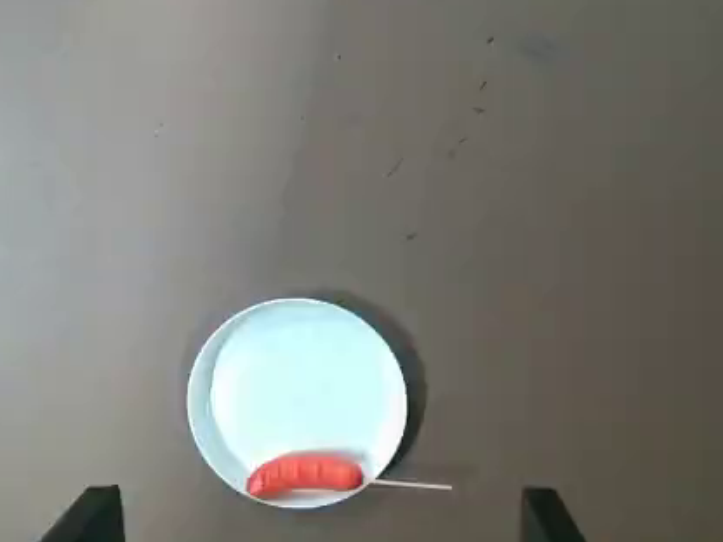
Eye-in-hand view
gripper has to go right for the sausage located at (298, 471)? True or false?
False.
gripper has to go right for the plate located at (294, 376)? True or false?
False.
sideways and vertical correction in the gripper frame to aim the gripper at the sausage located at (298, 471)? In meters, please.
Left 0.05 m / down 0.17 m.
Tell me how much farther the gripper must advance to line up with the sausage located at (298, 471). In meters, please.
Roughly 0.39 m.
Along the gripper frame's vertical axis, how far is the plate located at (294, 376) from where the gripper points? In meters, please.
Down 0.09 m.
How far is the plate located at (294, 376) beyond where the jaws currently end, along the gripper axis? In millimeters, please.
Roughly 410 mm.
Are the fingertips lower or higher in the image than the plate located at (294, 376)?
Lower.
